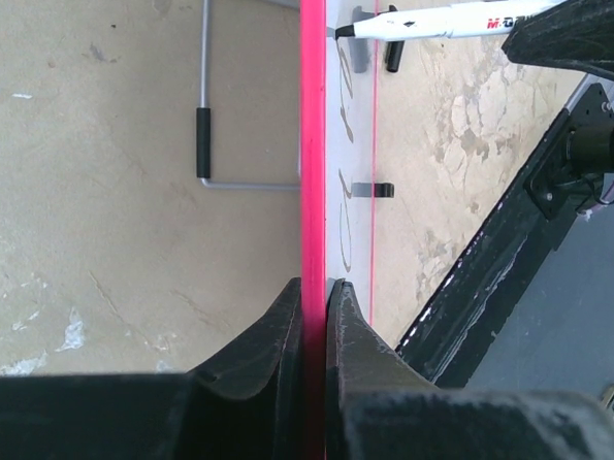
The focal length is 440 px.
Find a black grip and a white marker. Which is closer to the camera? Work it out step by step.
Black grip: at (201, 115), depth ≈ 33.3 cm
White marker: at (475, 19), depth ≈ 12.7 cm
Compare the depths: 12.7 < 33.3
Closer to the camera: white marker
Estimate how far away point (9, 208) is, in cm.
27.8
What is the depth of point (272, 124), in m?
0.367
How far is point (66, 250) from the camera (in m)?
0.297
